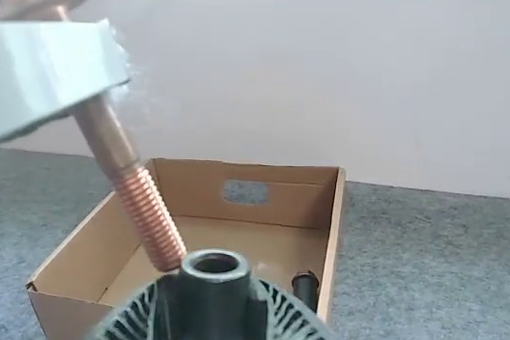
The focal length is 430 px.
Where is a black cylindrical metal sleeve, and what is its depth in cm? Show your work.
Position in the image: (213, 279)
Endpoints: (183, 323), (242, 323)
Size in the image = 242 - 183 = 59 px
True size ≈ 1.5 cm
Depth = focal length × true size / size in the image = 430 × 1.5 / 59 = 10.9 cm
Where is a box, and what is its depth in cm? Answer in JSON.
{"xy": [275, 214], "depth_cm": 40.0}
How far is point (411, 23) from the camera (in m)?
0.370
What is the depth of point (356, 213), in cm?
41.5
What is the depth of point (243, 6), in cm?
40.8
